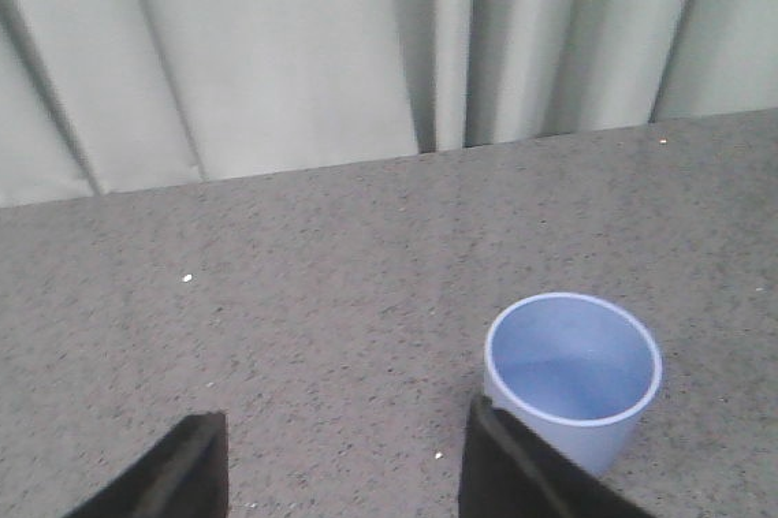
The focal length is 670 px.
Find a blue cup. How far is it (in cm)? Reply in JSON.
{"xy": [572, 376], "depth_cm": 38.1}
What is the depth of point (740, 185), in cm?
54.8
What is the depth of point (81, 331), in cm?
49.4
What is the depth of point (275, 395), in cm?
44.1
